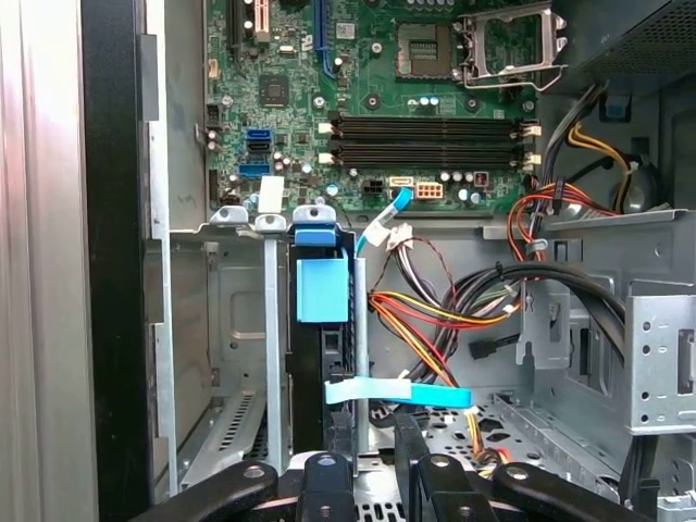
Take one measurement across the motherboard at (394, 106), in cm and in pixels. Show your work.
Actual size ≈ 24.3 cm
Edges: (207, 106), (535, 106)
Size in pixels = 535 - 207 = 328 px
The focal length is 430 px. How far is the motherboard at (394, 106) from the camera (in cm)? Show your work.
Depth = focal length * actual size / size in pixels = 430 * 24.3 / 328 = 31.9 cm
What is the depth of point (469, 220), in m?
0.338
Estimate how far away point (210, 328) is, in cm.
32.9
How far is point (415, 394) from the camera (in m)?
0.173
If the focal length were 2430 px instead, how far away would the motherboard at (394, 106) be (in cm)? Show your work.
Depth = focal length * actual size / size in pixels = 2430 * 24.3 / 328 = 180.0 cm
